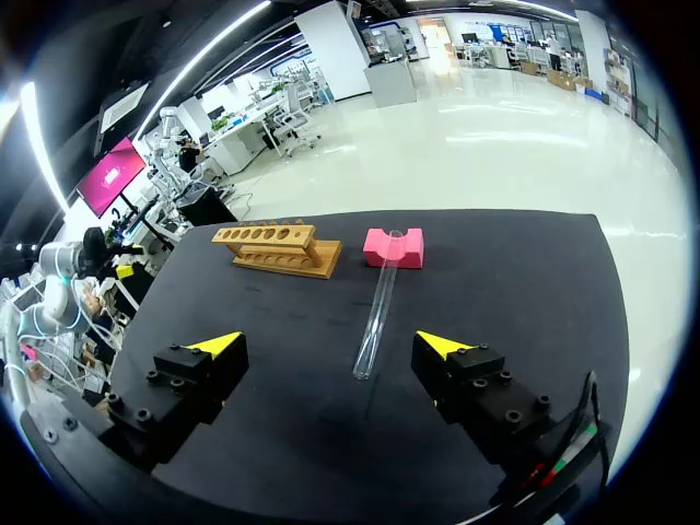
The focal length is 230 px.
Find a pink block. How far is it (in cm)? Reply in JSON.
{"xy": [407, 252], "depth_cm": 29.0}
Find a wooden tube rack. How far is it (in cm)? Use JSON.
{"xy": [300, 259], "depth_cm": 39.1}
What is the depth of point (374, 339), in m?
0.269
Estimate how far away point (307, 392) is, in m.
0.253
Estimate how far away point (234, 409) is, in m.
0.261
